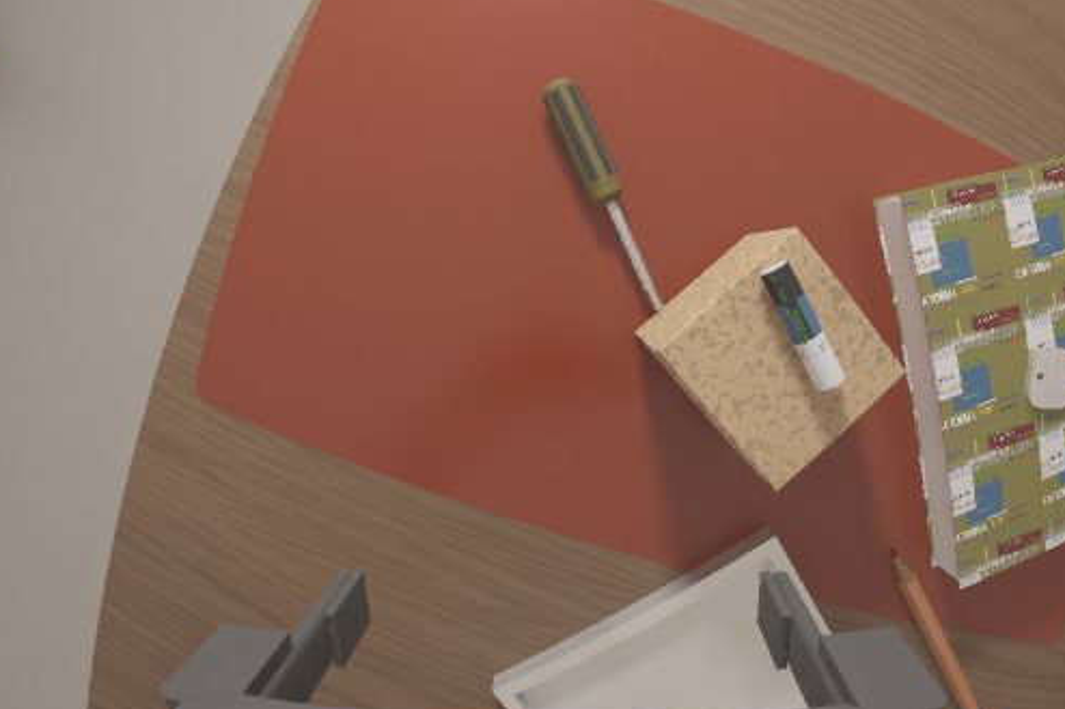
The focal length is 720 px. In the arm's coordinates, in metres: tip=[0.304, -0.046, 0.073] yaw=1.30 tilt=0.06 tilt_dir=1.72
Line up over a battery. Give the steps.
Battery: pixel (803, 326)
Spot straight below the gripper: (557, 444)
Gap right in the picture ≈ 0.079 m
Gap up in the picture ≈ 0.055 m
Picture right, in the arm's axes = (cos(yaw), sin(yaw)) = (cos(1.30), sin(1.30)) = (0.267, 0.964)
Picture up, in the arm's axes = (-sin(yaw), cos(yaw)) = (-0.964, 0.267)
Move = gap right · picture right + gap up · picture up = 0.079 · (0.267, 0.964) + 0.055 · (-0.964, 0.267) = (-0.032, 0.091) m
New position = tip + move = (0.304, -0.046) + (-0.032, 0.091) = (0.272, 0.045) m
Length of the move = √((-0.032)² + 0.091²) = 0.096 m
Lined up to begin with (within 0.02 m)? 0.096 ≥ 0.02, so no
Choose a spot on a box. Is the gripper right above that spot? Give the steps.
Box: pixel (764, 358)
Spot straight below the gripper: (557, 444)
Gap right in the picture ≈ 0.069 m
Gap up in the picture ≈ 0.043 m
Picture right, in the arm's axes = (cos(yaw), sin(yaw)) = (cos(1.30), sin(1.30)) = (0.267, 0.964)
Picture up, in the arm's axes = (-sin(yaw), cos(yaw)) = (-0.964, 0.267)
Move = gap right · picture right + gap up · picture up = 0.069 · (0.267, 0.964) + 0.043 · (-0.964, 0.267) = (-0.023, 0.078) m
New position = tip + move = (0.304, -0.046) + (-0.023, 0.078) = (0.281, 0.032) m
Length of the move = √((-0.023)² + 0.078²) = 0.081 m
Lined up (within 0.02 m)? 0.081 ≥ 0.02, so no
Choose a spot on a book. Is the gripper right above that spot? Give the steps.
Book: pixel (977, 343)
Spot straight below the gripper: (557, 444)
Gap right in the picture ≈ 0.178 m
Gap up in the picture ≈ 0.041 m
Picture right, in the arm's axes = (cos(yaw), sin(yaw)) = (cos(1.30), sin(1.30)) = (0.267, 0.964)
Picture up, in the arm's axes = (-sin(yaw), cos(yaw)) = (-0.964, 0.267)
Move = gap right · picture right + gap up · picture up = 0.178 · (0.267, 0.964) + 0.041 · (-0.964, 0.267) = (0.008, 0.183) m
New position = tip + move = (0.304, -0.046) + (0.008, 0.183) = (0.312, 0.137) m
Length of the move = √(0.008² + 0.183²) = 0.183 m
Lined up (within 0.02 m)? 0.183 ≥ 0.02, so no
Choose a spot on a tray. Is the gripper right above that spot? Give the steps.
Tray: pixel (669, 651)
Spot straight below the gripper: (557, 444)
Gap right in the picture ≈ 0.048 m
Gap up in the picture ≈ -0.102 m
Picture right, in the arm's axes = (cos(yaw), sin(yaw)) = (cos(1.30), sin(1.30)) = (0.267, 0.964)
Picture up, in the arm's axes = (-sin(yaw), cos(yaw)) = (-0.964, 0.267)
Move = gap right · picture right + gap up · picture up = 0.048 · (0.267, 0.964) + (-0.102) · (-0.964, 0.267) = (0.111, 0.019) m
New position = tip + move = (0.304, -0.046) + (0.111, 0.019) = (0.415, -0.027) m
Length of the move = √(0.111² + 0.019²) = 0.113 m
Lined up (within 0.02 m)? 0.113 ≥ 0.02, so no
